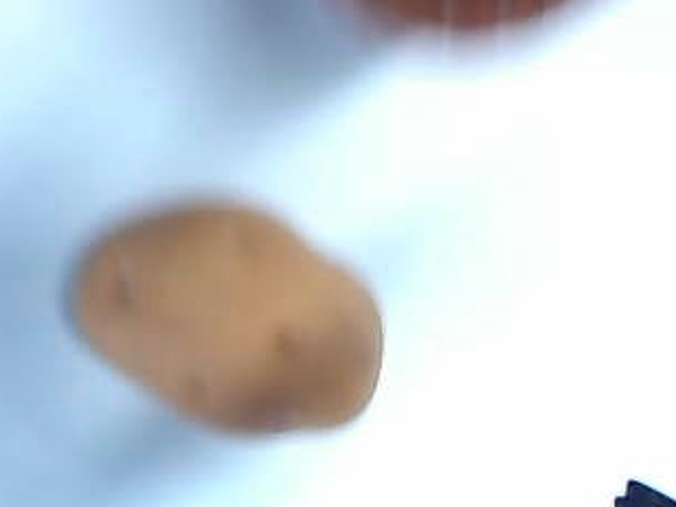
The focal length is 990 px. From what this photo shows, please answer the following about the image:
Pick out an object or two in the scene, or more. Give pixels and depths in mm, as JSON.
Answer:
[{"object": "potato", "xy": [227, 319], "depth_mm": 258}]

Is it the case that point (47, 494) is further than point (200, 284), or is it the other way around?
point (47, 494)

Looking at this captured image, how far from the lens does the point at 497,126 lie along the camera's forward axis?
0.343m

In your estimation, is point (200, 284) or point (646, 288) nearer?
point (200, 284)

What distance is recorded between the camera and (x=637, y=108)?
13.77 inches

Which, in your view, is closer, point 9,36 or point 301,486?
point 301,486

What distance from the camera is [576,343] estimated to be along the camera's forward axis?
13.00 inches

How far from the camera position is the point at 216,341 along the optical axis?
256mm

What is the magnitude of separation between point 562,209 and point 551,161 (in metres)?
0.017

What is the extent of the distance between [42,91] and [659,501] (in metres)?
0.278

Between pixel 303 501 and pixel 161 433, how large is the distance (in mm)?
50

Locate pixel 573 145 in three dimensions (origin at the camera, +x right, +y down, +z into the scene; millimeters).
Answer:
(79, -36, 344)

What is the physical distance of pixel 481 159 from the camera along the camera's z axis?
1.117 ft

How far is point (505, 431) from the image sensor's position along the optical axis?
1.052 feet

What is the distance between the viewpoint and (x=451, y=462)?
1.038 ft

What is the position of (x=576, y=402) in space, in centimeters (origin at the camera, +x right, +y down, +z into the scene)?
(7.7, 4.9, 32.6)

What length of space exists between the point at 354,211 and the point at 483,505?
0.341ft

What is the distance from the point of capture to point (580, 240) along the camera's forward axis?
338 mm
